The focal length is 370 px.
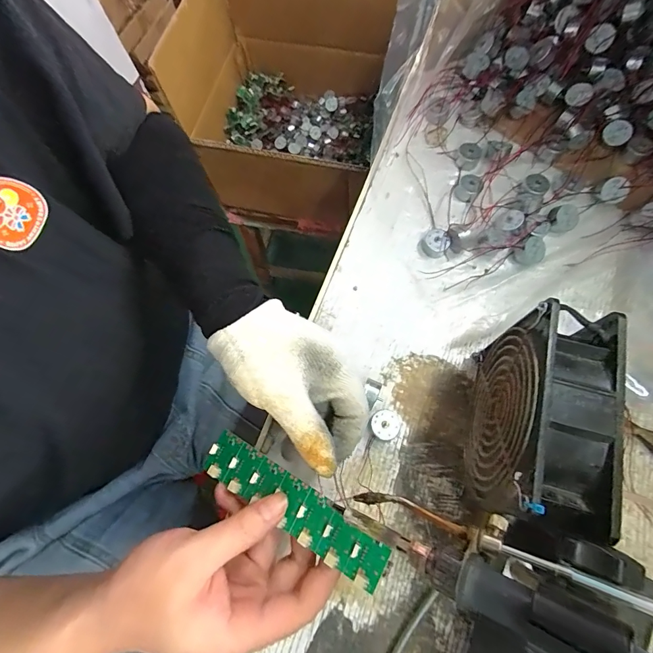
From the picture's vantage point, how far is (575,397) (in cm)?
19.3

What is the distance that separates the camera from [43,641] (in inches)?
8.17

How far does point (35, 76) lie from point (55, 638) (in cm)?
31.1

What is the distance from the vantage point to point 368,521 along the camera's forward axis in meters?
0.203

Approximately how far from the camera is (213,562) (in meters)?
0.209

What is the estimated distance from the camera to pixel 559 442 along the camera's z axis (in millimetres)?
190

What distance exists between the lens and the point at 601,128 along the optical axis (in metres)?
0.362

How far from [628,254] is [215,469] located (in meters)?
0.384

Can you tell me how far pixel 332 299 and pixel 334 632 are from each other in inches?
9.96

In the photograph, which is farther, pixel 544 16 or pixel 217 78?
pixel 217 78

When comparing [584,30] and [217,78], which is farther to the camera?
[217,78]

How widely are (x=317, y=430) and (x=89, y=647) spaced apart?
0.571 ft

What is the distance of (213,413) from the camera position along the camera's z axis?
1.414 feet

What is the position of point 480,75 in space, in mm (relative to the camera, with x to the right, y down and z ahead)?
(159, -259, 382)

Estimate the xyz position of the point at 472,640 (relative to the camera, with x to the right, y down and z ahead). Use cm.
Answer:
(10.1, 21.9, 25.8)

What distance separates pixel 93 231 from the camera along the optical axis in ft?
0.881

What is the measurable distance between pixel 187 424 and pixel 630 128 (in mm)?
539

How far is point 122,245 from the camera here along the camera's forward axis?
31.0 cm

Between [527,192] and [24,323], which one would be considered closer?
[24,323]

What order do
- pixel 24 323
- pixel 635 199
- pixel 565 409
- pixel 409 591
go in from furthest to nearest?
pixel 635 199 > pixel 409 591 > pixel 24 323 > pixel 565 409

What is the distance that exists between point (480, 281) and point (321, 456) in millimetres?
221

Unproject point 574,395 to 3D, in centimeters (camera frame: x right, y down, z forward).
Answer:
(12.9, 3.6, 19.3)

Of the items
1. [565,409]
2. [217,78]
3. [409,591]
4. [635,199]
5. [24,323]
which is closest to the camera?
[565,409]
